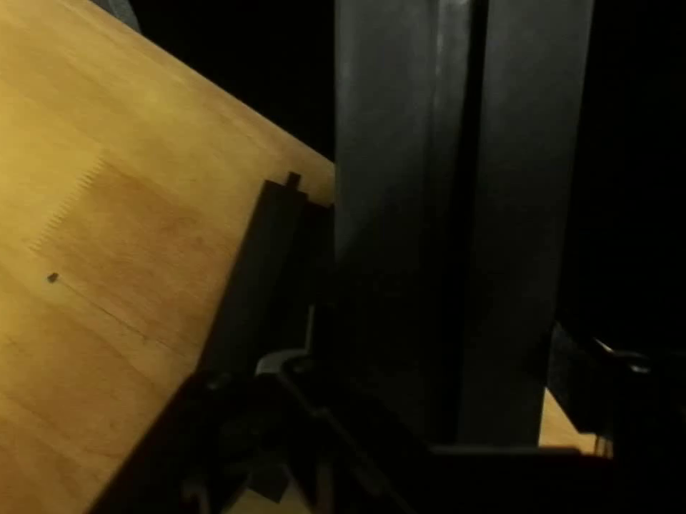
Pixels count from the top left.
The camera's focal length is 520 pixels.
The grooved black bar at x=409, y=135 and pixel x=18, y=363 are 26 centimeters apart.
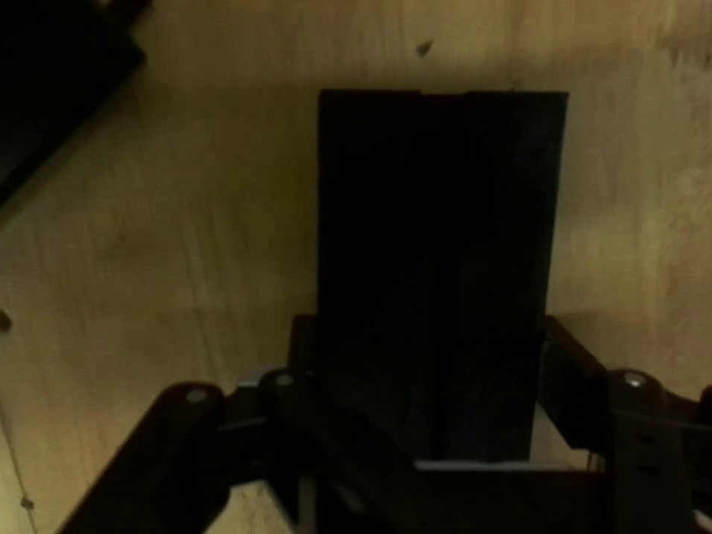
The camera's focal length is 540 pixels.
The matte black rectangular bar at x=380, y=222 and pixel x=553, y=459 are 11 centimeters apart.
